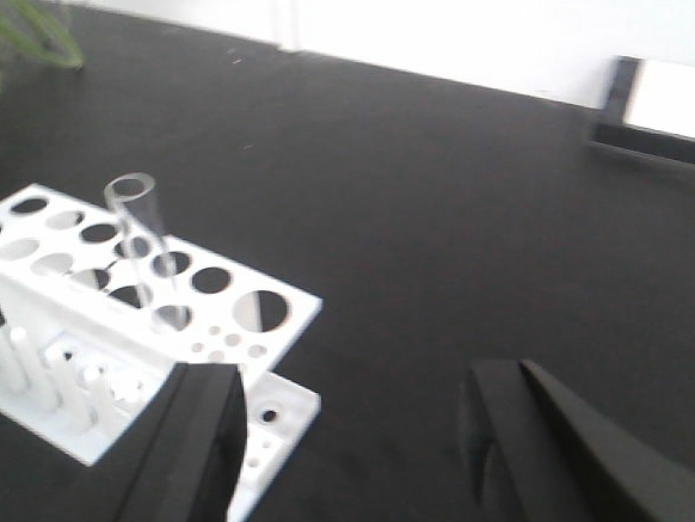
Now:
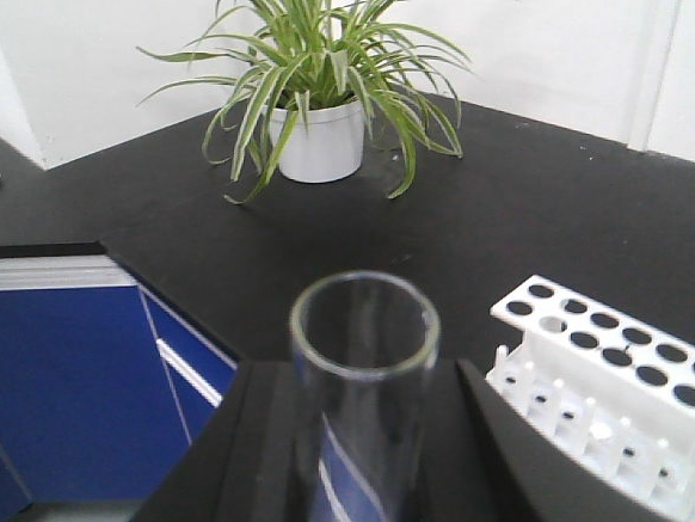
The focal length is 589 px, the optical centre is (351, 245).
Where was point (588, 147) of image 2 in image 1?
[236, 50]
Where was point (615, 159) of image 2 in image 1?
[264, 61]
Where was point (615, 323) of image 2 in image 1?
[112, 234]
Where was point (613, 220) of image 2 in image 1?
[240, 124]
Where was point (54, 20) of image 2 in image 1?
out of view
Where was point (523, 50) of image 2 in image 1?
out of view
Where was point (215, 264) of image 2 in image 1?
out of view
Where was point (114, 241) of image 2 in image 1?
out of view
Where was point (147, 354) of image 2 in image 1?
out of view
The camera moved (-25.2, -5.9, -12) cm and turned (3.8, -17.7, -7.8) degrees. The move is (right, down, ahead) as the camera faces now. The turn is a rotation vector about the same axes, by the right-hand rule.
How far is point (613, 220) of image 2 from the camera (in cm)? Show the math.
Same point in image 1: (240, 124)
Lens distortion: small
With the camera's turn undone = (240, 124) rotated by (-3.8, 17.7, 7.8) degrees = (438, 164)
Parallax in x = 438 − 613 = -175 px
Pixels from centre = 438 − 351 = 87 px
Depth = (focal length × move right − pixels from centre × move ahead) ÷ parallax = (589 × (-25.2) − 87 × (-12)) ÷ (-175) = (-14842.8 − (-1044)) ÷ (-175) = -13798.8 ÷ (-175) = 78.9 cm
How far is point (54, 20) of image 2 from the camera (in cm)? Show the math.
Same point in image 1: out of view, so can't triangulate
Depth ≈ 94.6 cm
